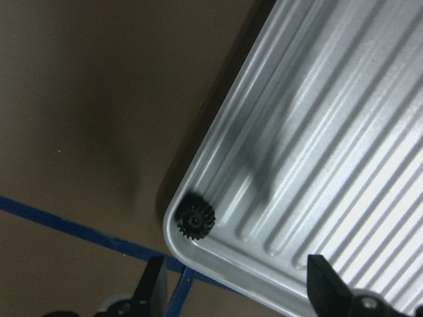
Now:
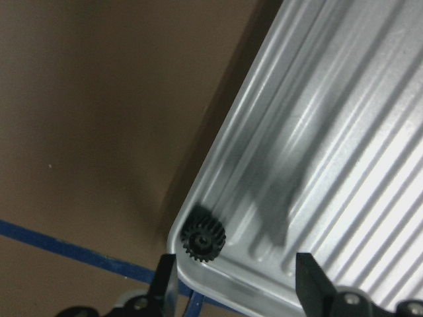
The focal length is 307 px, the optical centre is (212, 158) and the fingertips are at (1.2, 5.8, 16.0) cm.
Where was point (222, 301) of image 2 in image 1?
[210, 276]
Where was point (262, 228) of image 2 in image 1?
[247, 211]
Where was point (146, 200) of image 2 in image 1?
[145, 184]
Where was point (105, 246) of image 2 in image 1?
[106, 225]
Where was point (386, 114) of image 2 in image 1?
[356, 114]
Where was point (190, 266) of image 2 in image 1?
[182, 244]
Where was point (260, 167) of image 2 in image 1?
[247, 157]
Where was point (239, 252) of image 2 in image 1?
[227, 233]
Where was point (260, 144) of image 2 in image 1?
[248, 136]
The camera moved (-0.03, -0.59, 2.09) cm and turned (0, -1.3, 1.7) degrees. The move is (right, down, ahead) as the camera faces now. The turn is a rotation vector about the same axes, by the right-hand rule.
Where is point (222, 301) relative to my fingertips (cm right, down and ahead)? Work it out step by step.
Same point in image 1: (210, 276)
Lens distortion: small
Corrected for the turn = (210, 276) rotated by (0, 1.3, -1.7) degrees = (220, 276)
Disparity in y = 276 - 301 = -25 px
Pixels from centre = 276 - 158 = 118 px
Depth = (focal length * move down - pixels from centre * move ahead) / disparity = (307 * (-0.59) - 118 * 2.09) / (-25) = (-181.13 - 246.62) / (-25) = -427.75 / (-25) = 17.1 cm
Right of the camera = (x - centre x) * depth / focal length = (222 - 212) * 17.1 / 307 = 0.6 cm
Down from the camera = (y - centre y) * depth / focal length = (301 - 158) * 17.1 / 307 = 8.0 cm
From the fingertips = (right, down, depth) - fingertips = (0.6, 8.0, 17.1) - (1.2, 5.8, 16.0) = (-0.6, 2.2, 1.1) cm
If I closed now, would that point be between the fingertips? no
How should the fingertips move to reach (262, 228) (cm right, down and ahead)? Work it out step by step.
Same point in image 1: (247, 211)
Lens distortion: small
Corrected for the turn = (247, 211) rotated by (0, 1.3, -1.7) degrees = (256, 210)
Disparity in y = 210 - 228 = -18 px
Pixels from centre = 210 - 158 = 52 px
Depth = (focal length * move down - pixels from centre * move ahead) / disparity = (307 * (-0.59) - 52 * 2.09) / (-18) = (-181.13 - 108.68) / (-18) = -289.81 / (-18) = 16.1 cm
Right of the camera = (x - centre x) * depth / focal length = (262 - 212) * 16.1 / 307 = 2.6 cm
Down from the camera = (y - centre y) * depth / focal length = (228 - 158) * 16.1 / 307 = 3.7 cm
From the fingertips = (right, down, depth) - fingertips = (2.6, 3.7, 16.1) - (1.2, 5.8, 16.0) = (1.4, -2.1, 0.1) cm
If I closed now, would that point be between the fingertips? no
